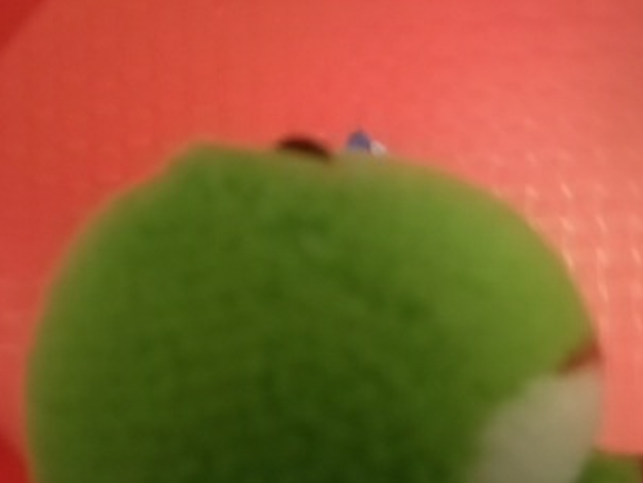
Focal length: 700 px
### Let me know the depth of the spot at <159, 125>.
About 17.5 cm from the camera.

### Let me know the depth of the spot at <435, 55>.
About 16.9 cm from the camera.

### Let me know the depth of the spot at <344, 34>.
About 17.1 cm from the camera.

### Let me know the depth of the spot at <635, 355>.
About 16.9 cm from the camera.

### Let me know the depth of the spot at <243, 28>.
About 17.2 cm from the camera.

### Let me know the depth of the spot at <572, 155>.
About 16.8 cm from the camera.

